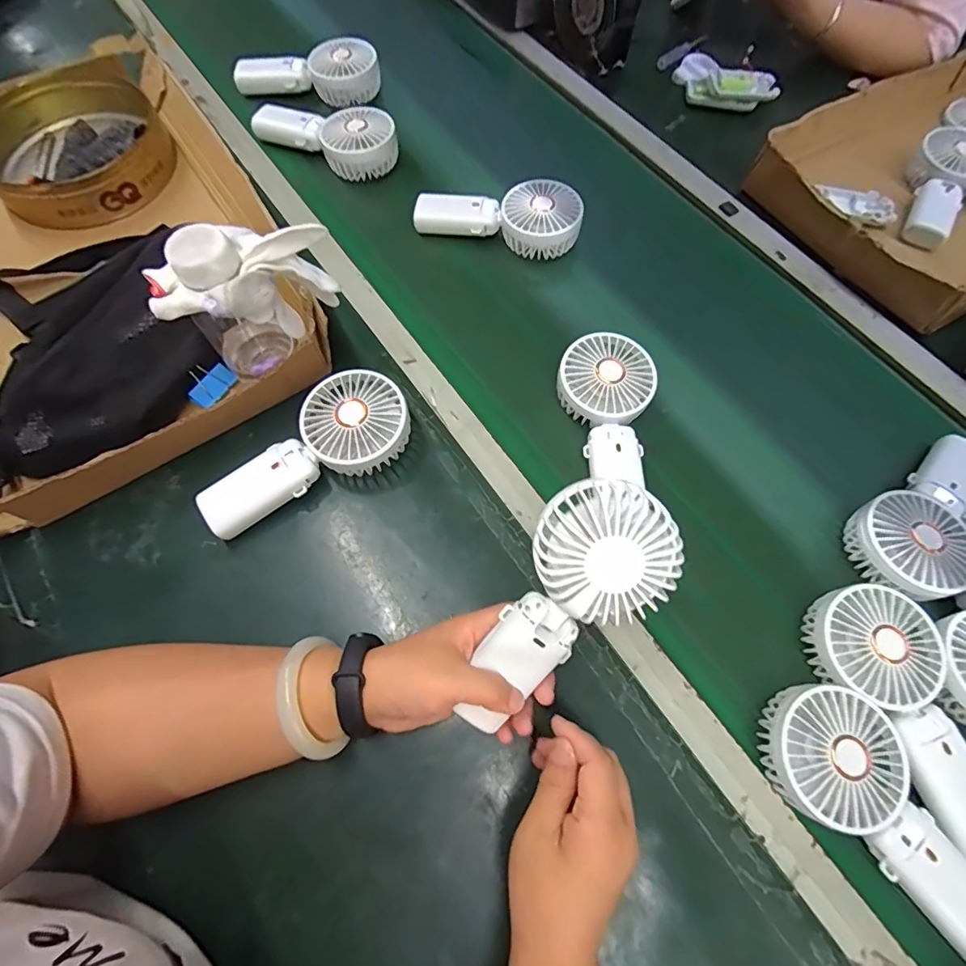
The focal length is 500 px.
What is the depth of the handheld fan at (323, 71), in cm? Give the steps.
Endpoints: (236, 88), (379, 67)
True span ≈ 18.9 cm
Span in the image = sqrt((379 - 236)^2 + (88 - 67)^2) = 145 px
Depth = focal length * true span / span in the image = 500 * 18.9 / 145 = 65.2 cm
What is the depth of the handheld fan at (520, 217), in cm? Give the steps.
Endpoints: (414, 209), (583, 221)
True span ≈ 19.0 cm
Span in the image = sqrt((583 - 414)^2 + (221 - 209)^2) = 169 px
Depth = focal length * true span / span in the image = 500 * 19.0 / 169 = 56.2 cm
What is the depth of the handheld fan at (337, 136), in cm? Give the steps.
Endpoints: (253, 131), (397, 136)
True span ≈ 17.6 cm
Span in the image = sqrt((397 - 253)^2 + (136 - 131)^2) = 144 px
Depth = focal length * true span / span in the image = 500 * 17.6 / 144 = 61.1 cm
